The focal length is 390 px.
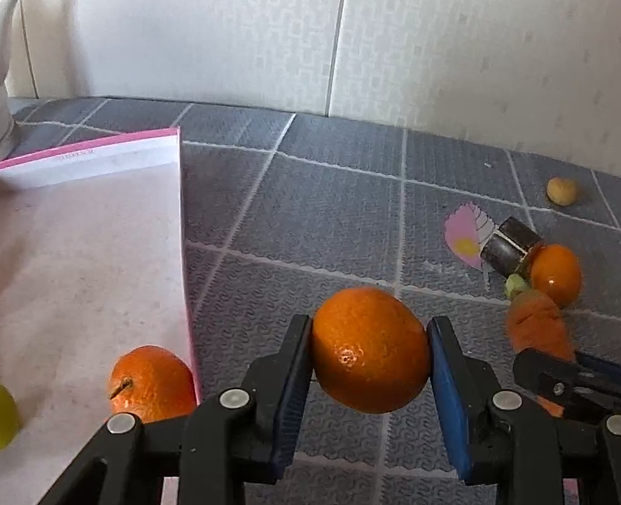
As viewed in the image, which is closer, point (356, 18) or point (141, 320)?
point (141, 320)

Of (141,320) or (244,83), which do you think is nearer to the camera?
(141,320)

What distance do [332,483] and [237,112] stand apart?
0.316 metres

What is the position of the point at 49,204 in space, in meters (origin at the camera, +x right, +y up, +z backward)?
(-0.206, 0.032, -0.248)

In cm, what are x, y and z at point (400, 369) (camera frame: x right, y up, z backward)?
(2.4, -3.3, -10.2)

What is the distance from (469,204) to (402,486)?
211 mm

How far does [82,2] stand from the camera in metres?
0.295

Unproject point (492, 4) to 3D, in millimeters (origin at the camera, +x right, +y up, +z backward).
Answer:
(148, 210, -249)

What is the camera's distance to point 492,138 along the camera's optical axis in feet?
1.125

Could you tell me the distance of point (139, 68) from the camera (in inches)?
13.71

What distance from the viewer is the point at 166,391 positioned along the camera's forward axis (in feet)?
0.448

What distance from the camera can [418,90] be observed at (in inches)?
12.80

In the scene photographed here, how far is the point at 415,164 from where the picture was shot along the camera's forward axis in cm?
30.5

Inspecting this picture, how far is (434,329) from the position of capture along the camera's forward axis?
0.358 ft

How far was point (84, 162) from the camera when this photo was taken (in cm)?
26.1

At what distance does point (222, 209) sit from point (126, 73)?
0.782 feet

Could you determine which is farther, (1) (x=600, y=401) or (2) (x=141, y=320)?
(2) (x=141, y=320)

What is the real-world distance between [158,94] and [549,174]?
0.413 meters

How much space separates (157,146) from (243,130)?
84 millimetres

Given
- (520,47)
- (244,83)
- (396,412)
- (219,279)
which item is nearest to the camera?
(396,412)

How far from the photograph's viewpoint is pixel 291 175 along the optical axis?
0.935 ft

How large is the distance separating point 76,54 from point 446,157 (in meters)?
0.421

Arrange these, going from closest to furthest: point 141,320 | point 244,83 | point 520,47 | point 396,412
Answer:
1. point 396,412
2. point 141,320
3. point 520,47
4. point 244,83
